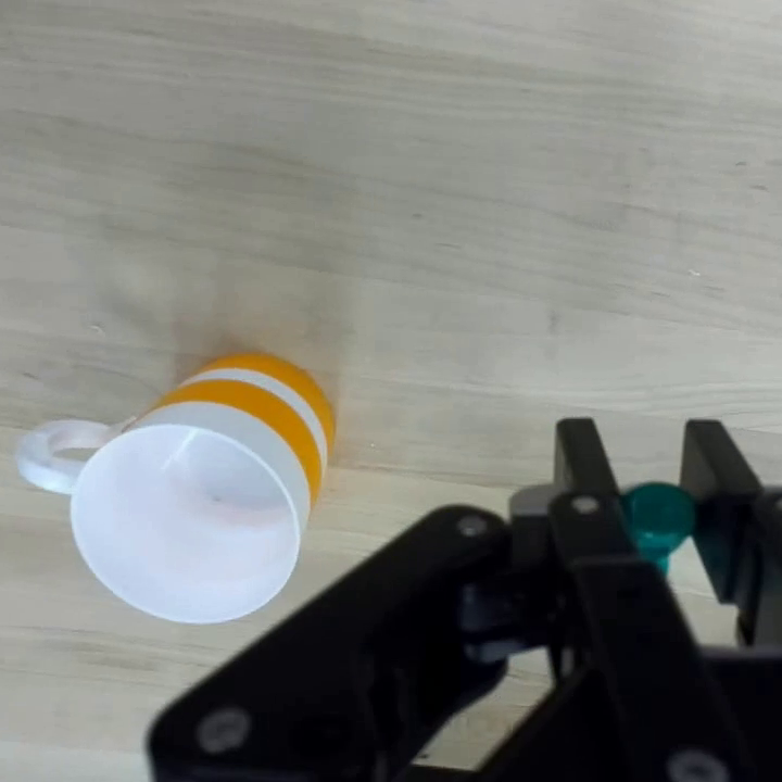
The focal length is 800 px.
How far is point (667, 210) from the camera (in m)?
0.306
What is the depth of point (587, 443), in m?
0.153
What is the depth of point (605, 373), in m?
0.330
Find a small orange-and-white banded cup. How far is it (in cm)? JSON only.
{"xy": [193, 487], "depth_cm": 32.6}
